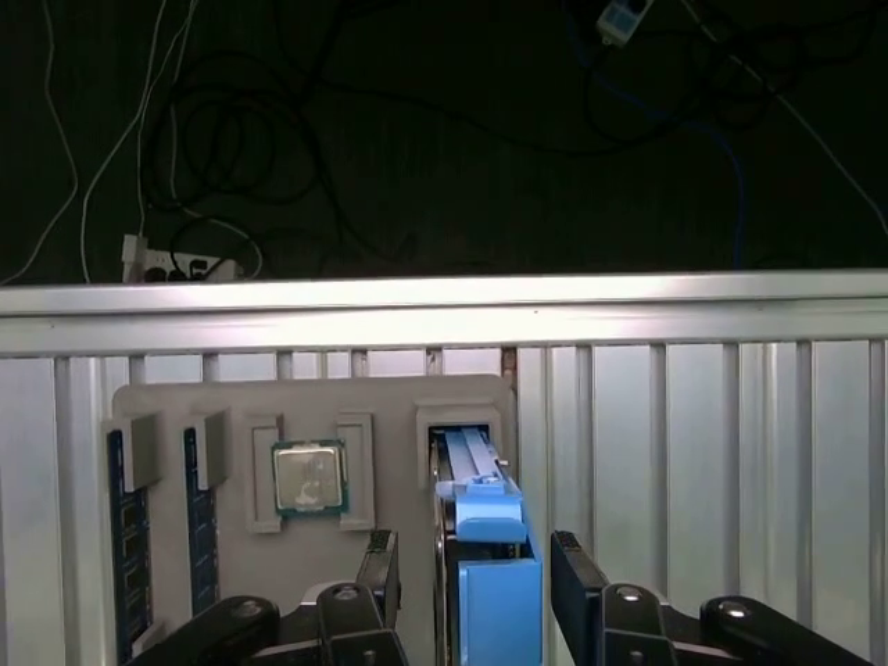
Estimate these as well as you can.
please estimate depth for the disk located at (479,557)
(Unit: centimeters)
Around 13.8 cm.
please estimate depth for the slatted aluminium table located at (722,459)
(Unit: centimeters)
Around 29.4 cm.
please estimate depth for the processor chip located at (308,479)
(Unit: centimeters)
Around 27.2 cm.
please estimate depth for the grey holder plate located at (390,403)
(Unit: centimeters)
Around 28.4 cm.
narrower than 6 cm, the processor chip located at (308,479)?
yes
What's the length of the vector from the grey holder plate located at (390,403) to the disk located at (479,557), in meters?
0.152 m
